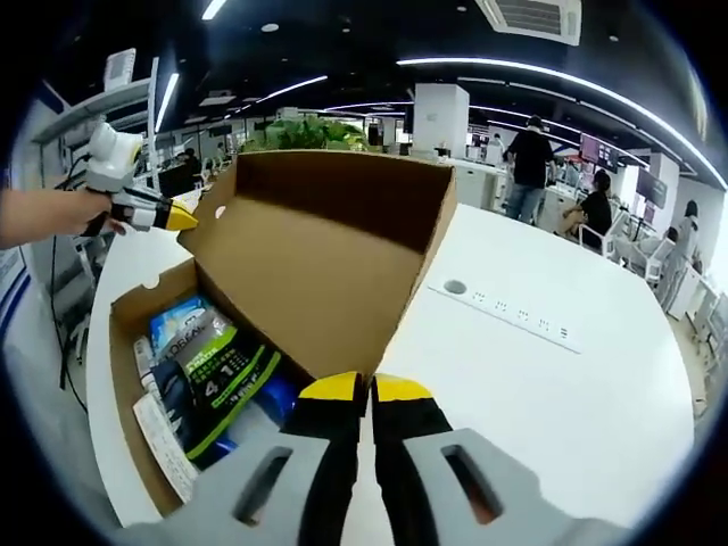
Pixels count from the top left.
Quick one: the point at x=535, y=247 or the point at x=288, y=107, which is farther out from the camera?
The point at x=288, y=107
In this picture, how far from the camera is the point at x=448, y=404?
0.21 meters
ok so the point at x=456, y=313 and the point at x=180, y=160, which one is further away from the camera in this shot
The point at x=180, y=160
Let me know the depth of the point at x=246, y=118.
5.14 meters
